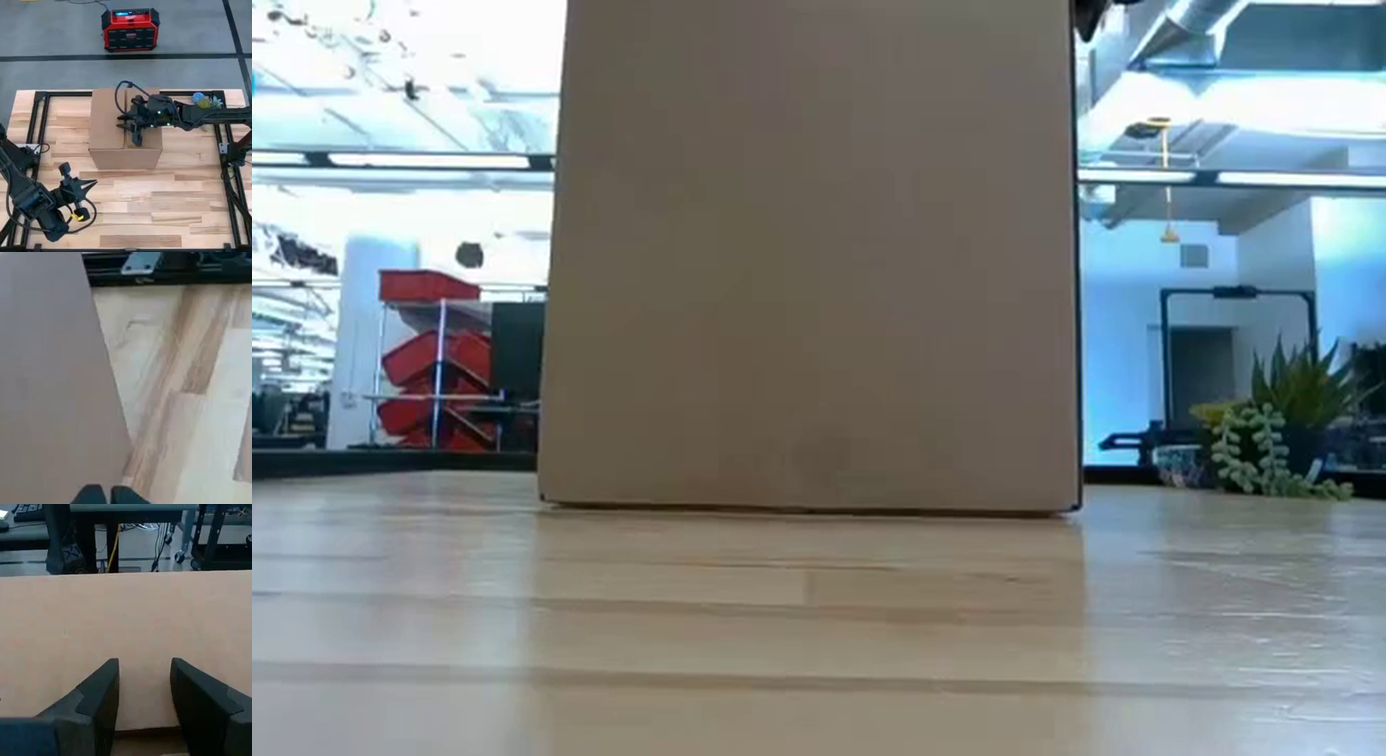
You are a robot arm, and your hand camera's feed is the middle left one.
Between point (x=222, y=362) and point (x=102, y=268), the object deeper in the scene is point (x=102, y=268).
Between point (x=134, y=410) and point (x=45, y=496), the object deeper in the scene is point (x=134, y=410).
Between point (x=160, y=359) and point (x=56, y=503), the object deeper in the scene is point (x=160, y=359).
